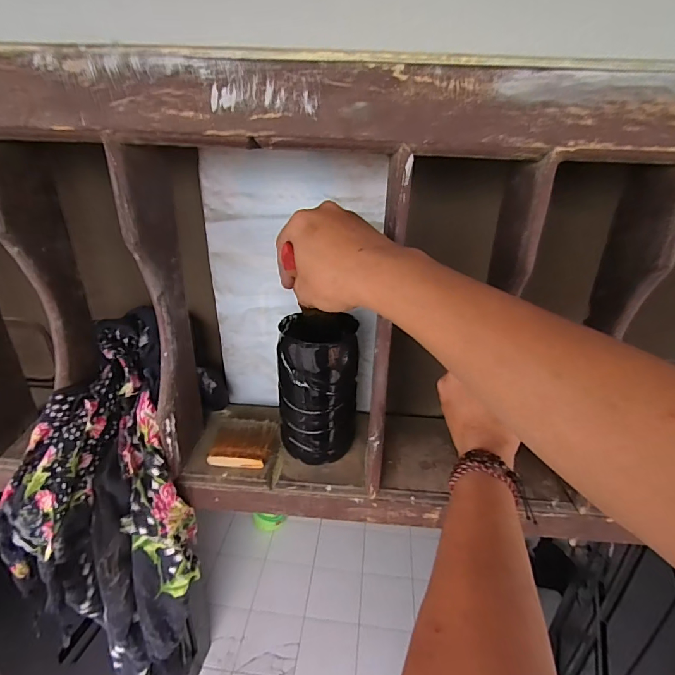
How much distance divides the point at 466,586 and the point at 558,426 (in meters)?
0.12

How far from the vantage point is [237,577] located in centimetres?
227.3

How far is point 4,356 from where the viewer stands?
458 mm

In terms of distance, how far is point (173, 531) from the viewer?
16.57 inches

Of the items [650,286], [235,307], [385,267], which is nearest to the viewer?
[385,267]

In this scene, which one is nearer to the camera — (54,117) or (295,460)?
(54,117)

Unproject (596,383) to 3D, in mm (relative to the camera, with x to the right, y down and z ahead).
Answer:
(118, 21, 188)

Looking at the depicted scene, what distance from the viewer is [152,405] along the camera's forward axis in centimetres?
42.0

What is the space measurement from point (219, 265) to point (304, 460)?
0.785 feet

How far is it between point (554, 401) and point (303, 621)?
2.48 metres

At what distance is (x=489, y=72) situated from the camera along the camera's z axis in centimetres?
26.5

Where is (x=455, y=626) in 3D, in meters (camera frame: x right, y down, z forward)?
(0.064, 0.158, 0.225)

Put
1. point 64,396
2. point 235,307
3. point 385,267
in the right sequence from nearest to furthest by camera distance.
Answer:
point 385,267, point 64,396, point 235,307

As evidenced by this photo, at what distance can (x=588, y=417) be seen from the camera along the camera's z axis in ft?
0.61

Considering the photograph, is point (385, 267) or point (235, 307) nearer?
point (385, 267)

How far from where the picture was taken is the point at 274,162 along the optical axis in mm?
420

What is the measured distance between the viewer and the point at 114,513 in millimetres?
402

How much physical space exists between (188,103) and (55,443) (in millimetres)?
338

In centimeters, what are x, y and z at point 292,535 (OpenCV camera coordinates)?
(-26.5, 117.4, 244.5)

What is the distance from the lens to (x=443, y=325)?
22.4cm

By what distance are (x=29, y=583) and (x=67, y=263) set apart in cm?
34.3

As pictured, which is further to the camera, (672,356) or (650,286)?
(672,356)

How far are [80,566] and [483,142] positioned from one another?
58.8 cm
